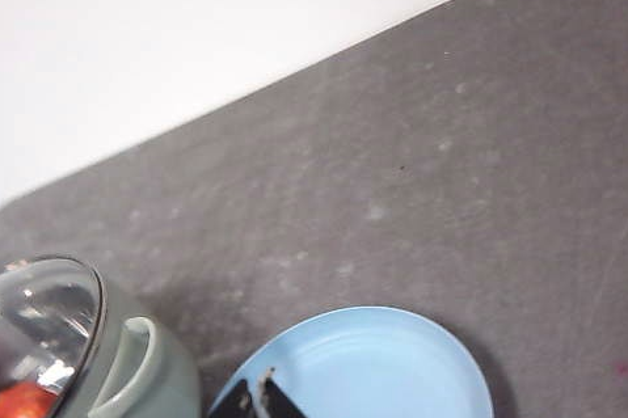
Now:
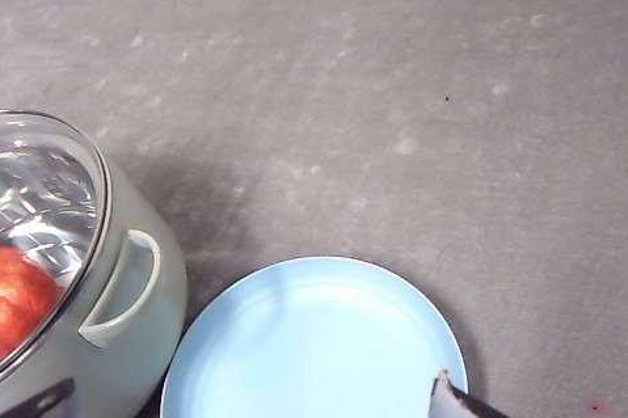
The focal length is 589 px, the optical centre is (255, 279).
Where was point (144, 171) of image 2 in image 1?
[153, 307]
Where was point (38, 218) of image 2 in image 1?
[59, 362]
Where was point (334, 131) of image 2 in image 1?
[312, 222]
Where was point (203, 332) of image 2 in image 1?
hidden
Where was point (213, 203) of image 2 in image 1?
[216, 313]
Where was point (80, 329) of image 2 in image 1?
[88, 415]
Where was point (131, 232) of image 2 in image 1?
[128, 322]
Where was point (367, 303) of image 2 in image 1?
[373, 346]
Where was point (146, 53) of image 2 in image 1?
[143, 220]
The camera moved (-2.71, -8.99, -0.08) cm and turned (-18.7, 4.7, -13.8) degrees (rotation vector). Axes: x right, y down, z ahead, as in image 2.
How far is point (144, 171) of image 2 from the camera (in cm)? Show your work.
Match in image 1: (153, 307)
Lens distortion: small
Corrected for the turn = (153, 307) rotated by (18.7, -4.7, 13.8) degrees = (117, 77)
Disparity in y = 77 − 171 = -94 px
Pixels from centre = 77 − 279 = -202 px
Depth = (focal length × move down − pixels from centre × move ahead) / disparity = (589 × (-8.99) − (-202) × (-0.08)) / (-94) = (-5295.11 − 16.16) / (-94) = -5311.27 / (-94) = 56.5 cm
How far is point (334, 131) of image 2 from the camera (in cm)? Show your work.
Match in image 1: (312, 222)
Lens distortion: small
Corrected for the turn = (312, 222) rotated by (18.7, -4.7, 13.8) degrees = (304, 28)
Disparity in y = 28 − 131 = -103 px
Pixels from centre = 28 − 279 = -251 px
Depth = (focal length × move down − pixels from centre × move ahead) / disparity = (589 × (-8.99) − (-251) × (-0.08)) / (-103) = (-5295.11 − 20.08) / (-103) = -5315.19 / (-103) = 51.6 cm
